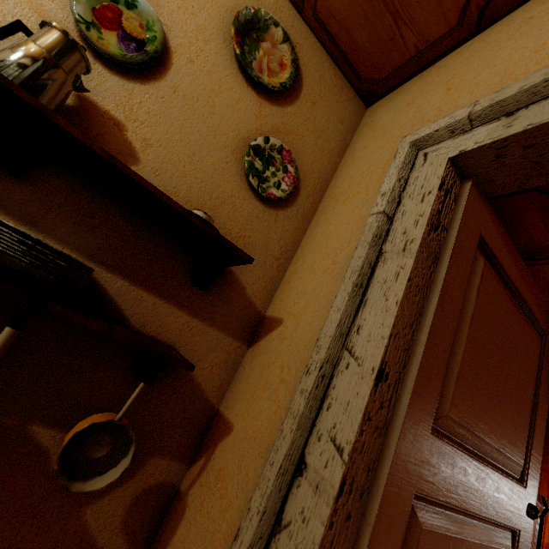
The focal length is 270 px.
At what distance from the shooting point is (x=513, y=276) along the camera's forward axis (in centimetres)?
113

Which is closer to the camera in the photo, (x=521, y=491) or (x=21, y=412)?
(x=21, y=412)

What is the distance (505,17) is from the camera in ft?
3.76

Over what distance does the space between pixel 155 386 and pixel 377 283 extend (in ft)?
2.89

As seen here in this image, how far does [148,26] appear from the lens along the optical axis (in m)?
1.04

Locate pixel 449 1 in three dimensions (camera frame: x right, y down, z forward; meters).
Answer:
(0.75, -1.18, 1.19)

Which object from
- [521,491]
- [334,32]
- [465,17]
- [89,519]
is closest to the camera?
[89,519]

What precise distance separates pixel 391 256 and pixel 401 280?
112 mm

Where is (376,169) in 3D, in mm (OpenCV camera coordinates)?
(466, -482, 1258)

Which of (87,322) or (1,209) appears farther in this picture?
(1,209)

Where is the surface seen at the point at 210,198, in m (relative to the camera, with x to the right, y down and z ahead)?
(-0.27, -0.32, 1.17)

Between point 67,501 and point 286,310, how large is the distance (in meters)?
0.96

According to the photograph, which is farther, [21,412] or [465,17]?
[465,17]

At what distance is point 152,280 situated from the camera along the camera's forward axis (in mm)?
1037

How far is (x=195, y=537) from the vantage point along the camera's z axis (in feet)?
2.82

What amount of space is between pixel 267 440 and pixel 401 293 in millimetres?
607

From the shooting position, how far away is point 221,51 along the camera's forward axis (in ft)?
4.00

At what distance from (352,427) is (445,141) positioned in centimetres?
101

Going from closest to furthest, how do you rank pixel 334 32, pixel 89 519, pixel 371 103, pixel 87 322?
pixel 87 322 → pixel 89 519 → pixel 334 32 → pixel 371 103

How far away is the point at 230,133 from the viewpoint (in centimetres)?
123

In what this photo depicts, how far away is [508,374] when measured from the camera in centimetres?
107

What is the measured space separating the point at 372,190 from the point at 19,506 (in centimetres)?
163

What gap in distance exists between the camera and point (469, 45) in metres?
1.24
